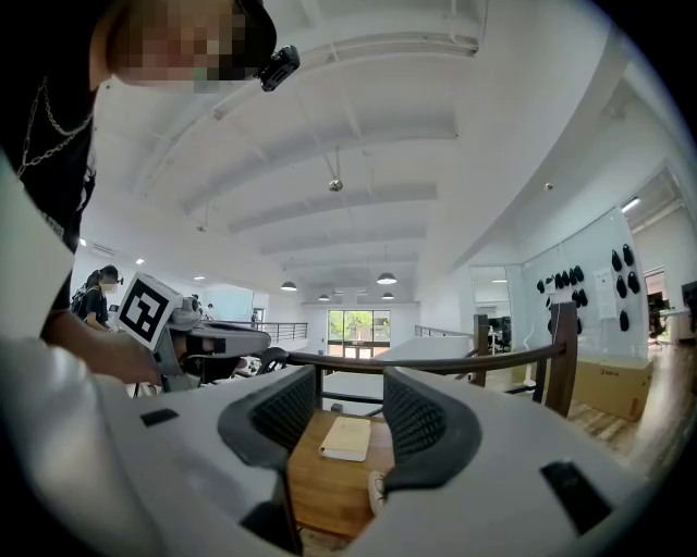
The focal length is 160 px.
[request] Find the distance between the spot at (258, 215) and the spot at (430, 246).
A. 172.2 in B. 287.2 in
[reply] A. 172.2 in
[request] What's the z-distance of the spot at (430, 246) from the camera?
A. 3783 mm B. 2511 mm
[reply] A. 3783 mm
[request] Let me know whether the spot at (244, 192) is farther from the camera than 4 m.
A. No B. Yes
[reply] A. No
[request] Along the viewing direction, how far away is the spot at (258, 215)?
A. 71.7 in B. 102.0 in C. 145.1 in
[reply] C. 145.1 in
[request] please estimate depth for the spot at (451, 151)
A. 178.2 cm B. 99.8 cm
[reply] A. 178.2 cm
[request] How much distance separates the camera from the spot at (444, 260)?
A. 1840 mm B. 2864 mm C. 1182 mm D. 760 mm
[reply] B. 2864 mm
